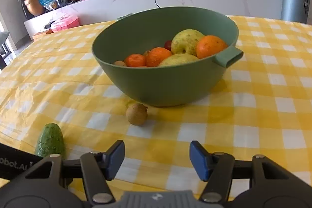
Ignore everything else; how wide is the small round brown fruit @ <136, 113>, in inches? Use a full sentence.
The width across the small round brown fruit @ <136, 113> works out to 1.0 in.
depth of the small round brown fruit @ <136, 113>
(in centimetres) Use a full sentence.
The distance between the lens and the small round brown fruit @ <136, 113> is 20.9 cm.
